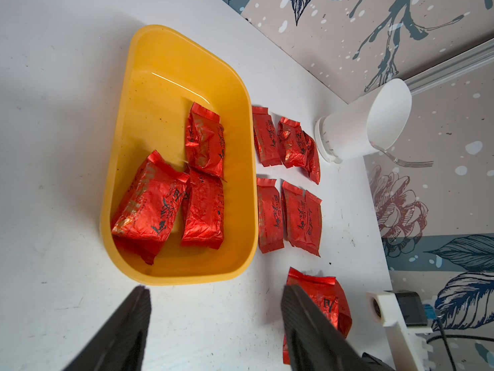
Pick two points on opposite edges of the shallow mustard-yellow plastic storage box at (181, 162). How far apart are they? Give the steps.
True span ≈ 24.4 cm
Opposite edges: (176, 284), (187, 38)
Apparent span = √((187 - 176)² + (284 - 38)²) = 246 px
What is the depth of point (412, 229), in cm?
65.2
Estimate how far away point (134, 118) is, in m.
0.263
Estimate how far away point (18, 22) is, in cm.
21.8
